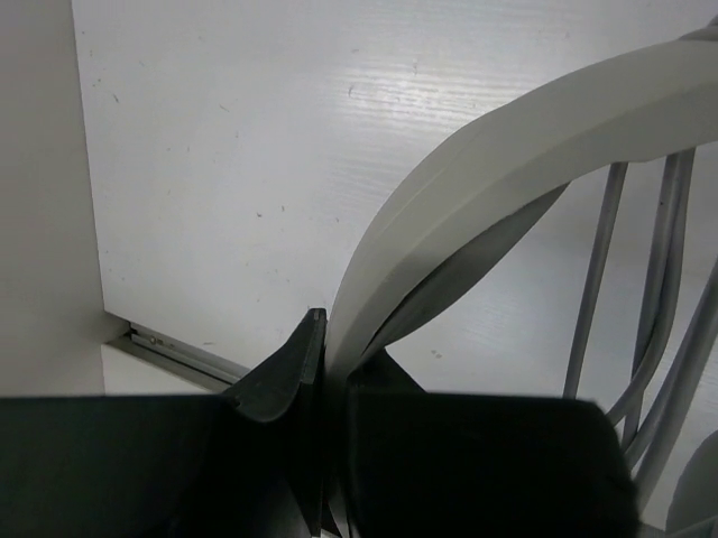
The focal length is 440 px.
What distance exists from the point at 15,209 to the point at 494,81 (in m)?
0.428

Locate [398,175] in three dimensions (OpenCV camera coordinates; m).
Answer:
(0.029, -0.072, 0.323)

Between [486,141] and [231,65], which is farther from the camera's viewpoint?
[231,65]

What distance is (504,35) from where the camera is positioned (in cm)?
26.9

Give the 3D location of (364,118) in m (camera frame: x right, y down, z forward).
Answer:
(0.004, -0.113, 0.321)

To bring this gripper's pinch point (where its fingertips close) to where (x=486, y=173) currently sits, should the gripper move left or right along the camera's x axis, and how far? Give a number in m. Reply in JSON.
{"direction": "right", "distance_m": 0.026}

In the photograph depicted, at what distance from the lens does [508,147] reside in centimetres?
6.8

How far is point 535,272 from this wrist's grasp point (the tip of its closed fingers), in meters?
0.201

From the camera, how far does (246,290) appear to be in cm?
41.6

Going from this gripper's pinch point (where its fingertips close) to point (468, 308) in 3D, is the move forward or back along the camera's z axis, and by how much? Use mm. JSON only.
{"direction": "forward", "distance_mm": 181}

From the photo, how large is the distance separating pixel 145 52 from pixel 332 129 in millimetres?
193

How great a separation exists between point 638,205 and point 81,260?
20.34 inches

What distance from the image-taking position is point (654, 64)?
0.202 ft

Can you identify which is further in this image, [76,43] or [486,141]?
[76,43]

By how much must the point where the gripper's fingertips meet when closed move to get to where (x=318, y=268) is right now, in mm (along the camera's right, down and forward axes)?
(-29, -21, 226)

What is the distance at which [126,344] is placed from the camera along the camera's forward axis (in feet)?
1.736

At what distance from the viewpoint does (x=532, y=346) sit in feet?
1.051

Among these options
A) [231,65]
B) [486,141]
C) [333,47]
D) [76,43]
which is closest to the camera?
[486,141]

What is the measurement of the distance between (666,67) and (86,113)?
50.2 centimetres

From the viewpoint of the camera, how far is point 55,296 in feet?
1.504

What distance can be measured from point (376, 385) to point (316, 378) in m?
0.014

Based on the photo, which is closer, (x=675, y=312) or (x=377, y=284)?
(x=377, y=284)

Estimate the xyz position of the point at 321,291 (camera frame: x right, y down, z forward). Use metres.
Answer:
(-0.032, 0.016, 0.381)

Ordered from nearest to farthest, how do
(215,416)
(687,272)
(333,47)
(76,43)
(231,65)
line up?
1. (215,416)
2. (687,272)
3. (333,47)
4. (231,65)
5. (76,43)

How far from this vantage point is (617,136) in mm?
61

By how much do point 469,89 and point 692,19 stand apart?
0.119 meters

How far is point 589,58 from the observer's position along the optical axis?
0.837 feet
